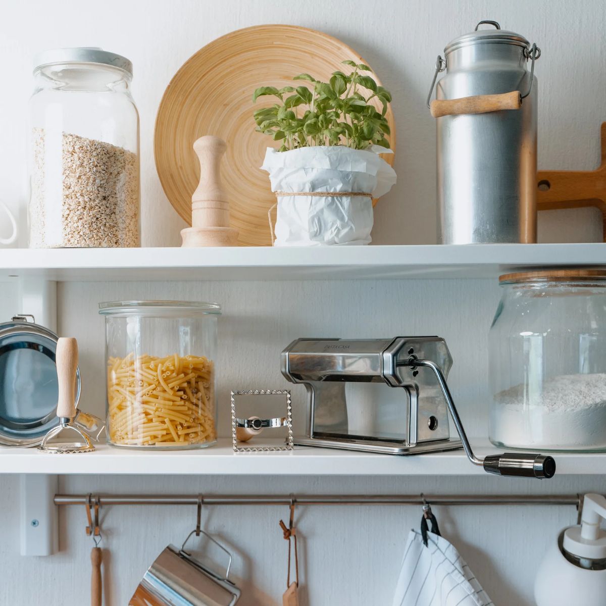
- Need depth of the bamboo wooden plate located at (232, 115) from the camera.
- Approx. 5 feet.
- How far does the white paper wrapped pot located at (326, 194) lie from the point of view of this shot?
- Approx. 4 feet.
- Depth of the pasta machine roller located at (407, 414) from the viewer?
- Approx. 4 feet.
